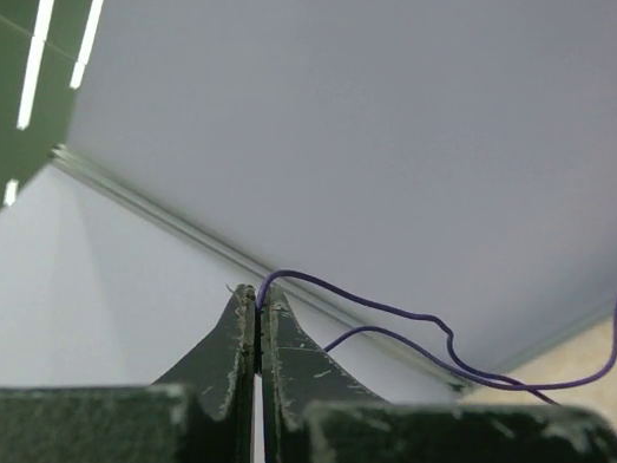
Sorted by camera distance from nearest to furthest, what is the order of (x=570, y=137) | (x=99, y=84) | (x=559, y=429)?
(x=559, y=429)
(x=570, y=137)
(x=99, y=84)

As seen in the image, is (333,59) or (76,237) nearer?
(333,59)

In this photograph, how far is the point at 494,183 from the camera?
80.7 centimetres

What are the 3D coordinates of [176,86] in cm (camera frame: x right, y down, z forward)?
(-21.2, -23.1, 79.9)

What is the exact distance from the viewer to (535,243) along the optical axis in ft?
2.834

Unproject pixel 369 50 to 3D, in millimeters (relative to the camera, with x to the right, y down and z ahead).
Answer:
(82, -248, 709)

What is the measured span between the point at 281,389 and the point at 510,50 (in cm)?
70.4

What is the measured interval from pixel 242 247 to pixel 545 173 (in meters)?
0.538

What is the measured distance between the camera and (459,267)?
3.040ft

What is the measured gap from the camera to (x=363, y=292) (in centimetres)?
101.5

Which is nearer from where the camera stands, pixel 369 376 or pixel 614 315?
pixel 614 315

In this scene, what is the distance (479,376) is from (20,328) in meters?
0.848

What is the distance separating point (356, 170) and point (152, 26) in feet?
1.258

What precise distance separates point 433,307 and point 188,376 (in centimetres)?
96.3

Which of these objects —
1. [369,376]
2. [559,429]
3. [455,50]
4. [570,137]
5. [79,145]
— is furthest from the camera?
[369,376]

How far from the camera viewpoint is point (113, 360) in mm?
753

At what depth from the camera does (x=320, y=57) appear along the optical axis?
727mm

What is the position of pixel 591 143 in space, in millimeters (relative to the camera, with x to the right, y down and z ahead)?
(389, -122, 740)

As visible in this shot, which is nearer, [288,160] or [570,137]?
[570,137]

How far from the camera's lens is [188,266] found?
0.943 meters

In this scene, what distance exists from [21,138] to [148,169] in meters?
2.145

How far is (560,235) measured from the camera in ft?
2.775

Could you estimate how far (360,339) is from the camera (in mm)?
1064
